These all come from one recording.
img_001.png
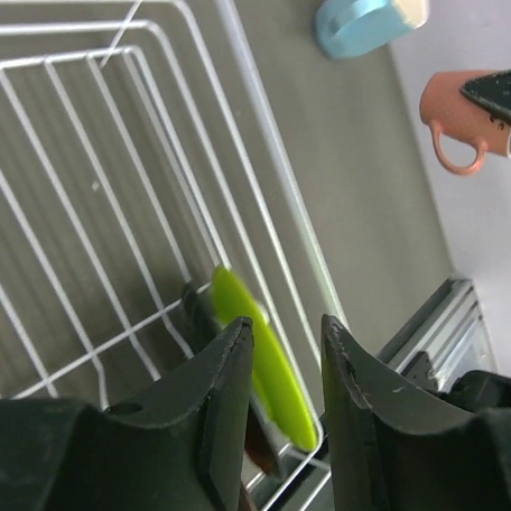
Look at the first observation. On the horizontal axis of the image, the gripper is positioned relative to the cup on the left.
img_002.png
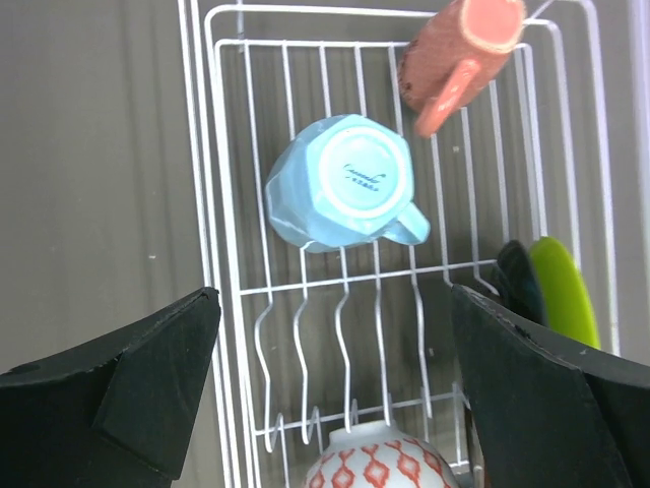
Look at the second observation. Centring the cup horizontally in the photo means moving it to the left.
